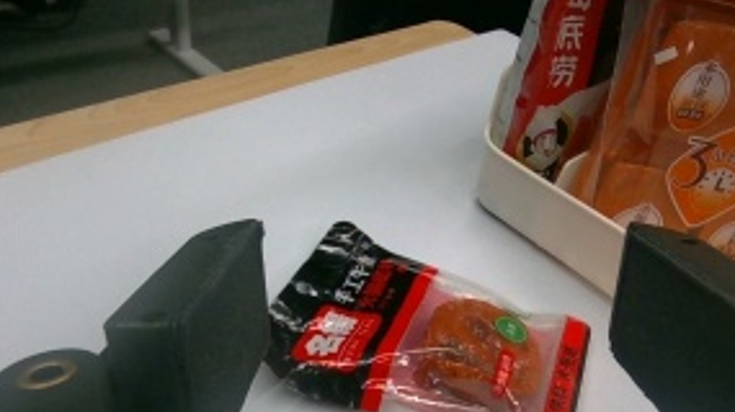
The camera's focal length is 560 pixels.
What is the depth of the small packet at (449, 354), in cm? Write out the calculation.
Actual span ~ 15.3 cm
Edge pixels: (281, 292), (576, 402)
Span in the image = sqrt((576 - 281)**2 + (402 - 292)**2) = 315 px
Distance = focal length * actual span / span in the image = 560 * 15.3 / 315 = 27.2 cm
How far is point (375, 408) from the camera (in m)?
0.25
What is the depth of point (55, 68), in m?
1.60
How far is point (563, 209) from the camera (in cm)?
32.5
